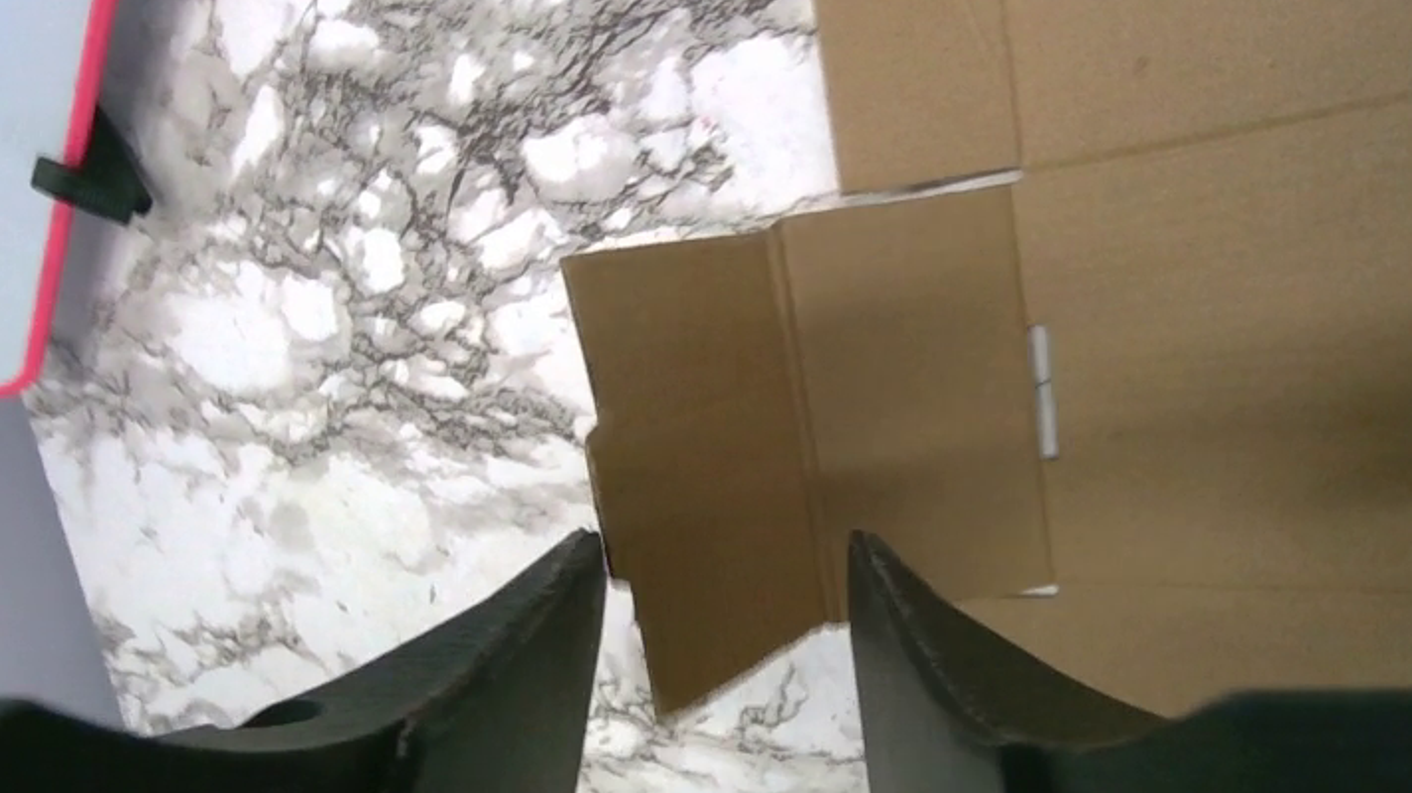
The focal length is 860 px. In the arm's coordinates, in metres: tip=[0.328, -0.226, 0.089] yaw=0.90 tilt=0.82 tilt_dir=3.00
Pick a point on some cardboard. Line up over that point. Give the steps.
Cardboard: pixel (1286, 240)
Where the gripper would land: (829, 490)
Error right in the image ~ 0.083 m
Error up in the image ~ 0.053 m
Image right, in the arm's axes = (cos(yaw), sin(yaw)) = (cos(0.90), sin(0.90)) = (0.622, 0.783)
Image up, in the arm's axes = (-sin(yaw), cos(yaw)) = (-0.783, 0.622)
Move = error right * image right + error up * image up = 0.083 * (0.622, 0.783) + 0.053 * (-0.783, 0.622) = (0.010, 0.098) m
Goal = tip + move = (0.328, -0.226) + (0.010, 0.098) = (0.338, -0.128) m
Distance to move = sqrt(0.010**2 + 0.098**2) = 0.099 m
Lined up to begin with (within 0.02 m)? 0.099 >= 0.02, so no
